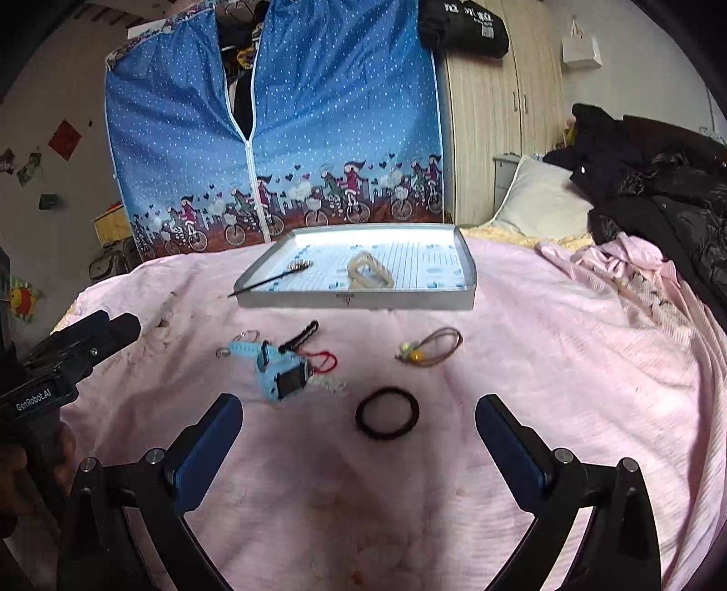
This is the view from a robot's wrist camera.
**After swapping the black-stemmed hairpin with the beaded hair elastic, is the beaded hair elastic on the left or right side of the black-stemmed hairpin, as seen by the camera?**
left

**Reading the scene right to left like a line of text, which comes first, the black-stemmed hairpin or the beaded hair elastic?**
the beaded hair elastic

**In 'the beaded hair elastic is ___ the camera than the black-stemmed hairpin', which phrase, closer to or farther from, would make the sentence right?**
closer to

